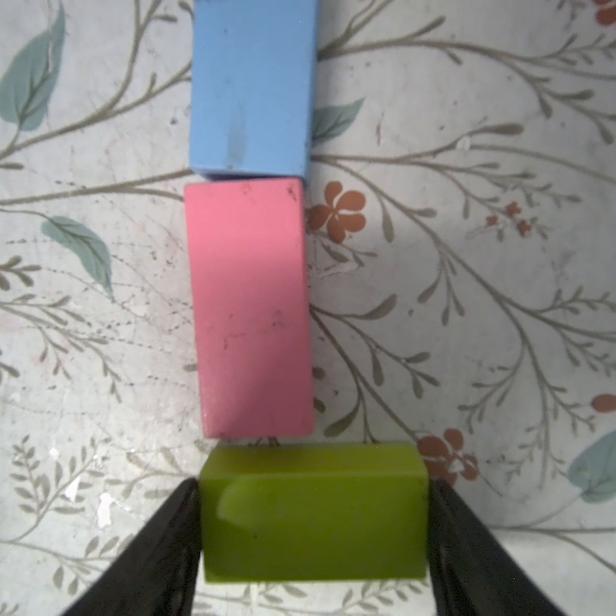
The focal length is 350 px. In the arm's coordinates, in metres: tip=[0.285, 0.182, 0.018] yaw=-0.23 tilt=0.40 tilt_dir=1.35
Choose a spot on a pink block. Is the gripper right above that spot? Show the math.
Pink block: pixel (250, 309)
Going straight down, the gripper lands at: (320, 498)
Offset right in the image ≈ -0.018 m
Offset up in the image ≈ 0.049 m
Image right, in the arm's axes = (cos(yaw), sin(yaw)) = (cos(-0.23), sin(-0.23)) = (0.974, -0.228)
Image up, in the arm's axes = (-sin(yaw), cos(yaw)) = (0.228, 0.974)
Move = offset right × image right + offset up × image up = -0.018 × (0.974, -0.228) + 0.049 × (0.228, 0.974) = (-0.006, 0.052) m
Target = tip + move = (0.285, 0.182) + (-0.006, 0.052) = (0.279, 0.234) m
Length of the move = √((-0.006)² + 0.052²) = 0.052 m
Lined up (within 0.02 m)? 0.052 ≥ 0.02, so no
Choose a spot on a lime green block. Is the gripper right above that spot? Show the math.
Lime green block: pixel (312, 517)
Going straight down, the gripper lands at: (320, 498)
Offset right in the image ≈ -0.002 m
Offset up in the image ≈ -0.001 m
Image right, in the arm's axes = (cos(yaw), sin(yaw)) = (cos(-0.23), sin(-0.23)) = (0.974, -0.228)
Image up, in the arm's axes = (-sin(yaw), cos(yaw)) = (0.228, 0.974)
Move = offset right × image right + offset up × image up = -0.002 × (0.974, -0.228) + (-0.001) × (0.228, 0.974) = (-0.002, -0.001) m
Target = tip + move = (0.285, 0.182) + (-0.002, -0.001) = (0.283, 0.181) m
Length of the move = √((-0.002)² + (-0.001)²) = 0.002 m
Lined up (within 0.02 m)? 0.002 < 0.02, so yes
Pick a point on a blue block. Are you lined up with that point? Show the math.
Blue block: pixel (250, 90)
Going straight down, the gripper lands at: (320, 498)
Offset right in the image ≈ -0.017 m
Offset up in the image ≈ 0.098 m
Image right, in the arm's axes = (cos(yaw), sin(yaw)) = (cos(-0.23), sin(-0.23)) = (0.974, -0.228)
Image up, in the arm's axes = (-sin(yaw), cos(yaw)) = (0.228, 0.974)
Move = offset right × image right + offset up × image up = -0.017 × (0.974, -0.228) + 0.098 × (0.228, 0.974) = (0.006, 0.099) m
Target = tip + move = (0.285, 0.182) + (0.006, 0.099) = (0.291, 0.281) m
Length of the move = √(0.006² + 0.099²) = 0.099 m
Lined up (within 0.02 m)? 0.099 ≥ 0.02, so no
